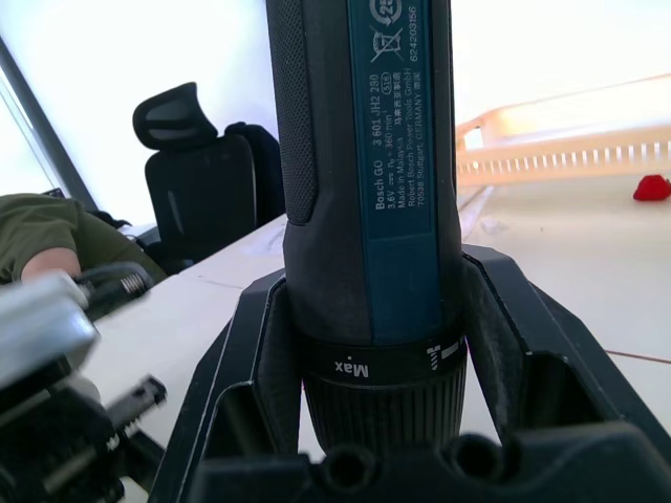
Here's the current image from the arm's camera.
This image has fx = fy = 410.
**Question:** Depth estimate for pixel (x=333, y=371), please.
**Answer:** Looks like 3.1 in.

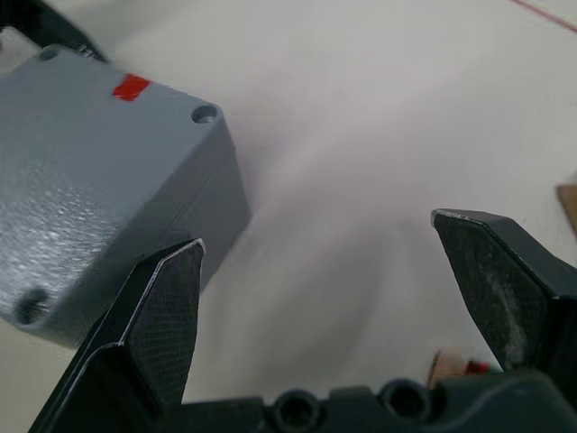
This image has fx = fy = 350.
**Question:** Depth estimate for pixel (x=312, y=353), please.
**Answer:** Looks like 4.7 in.

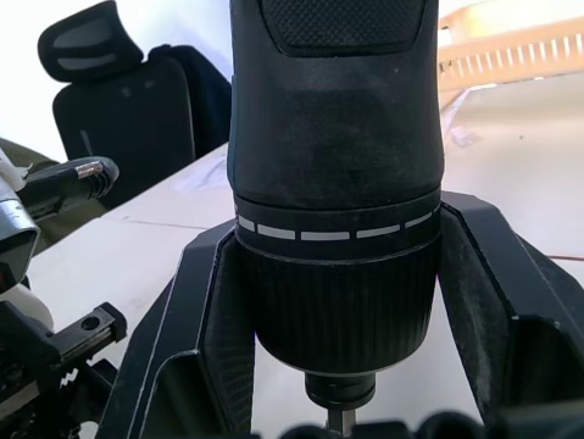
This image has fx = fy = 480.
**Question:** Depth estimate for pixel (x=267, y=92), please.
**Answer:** Looks like 2.8 in.

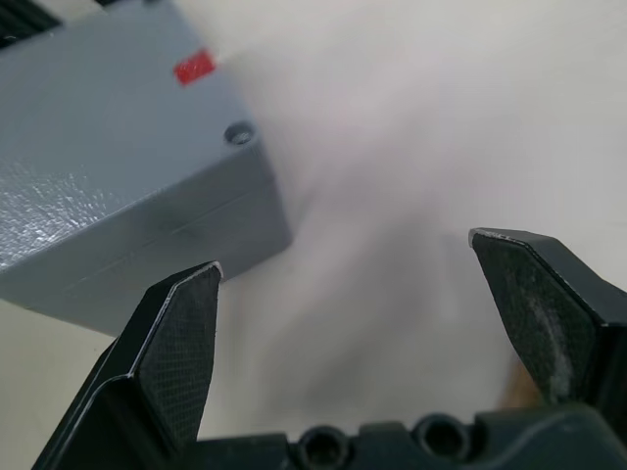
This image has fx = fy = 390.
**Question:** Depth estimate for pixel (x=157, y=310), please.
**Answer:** Looks like 2.9 in.

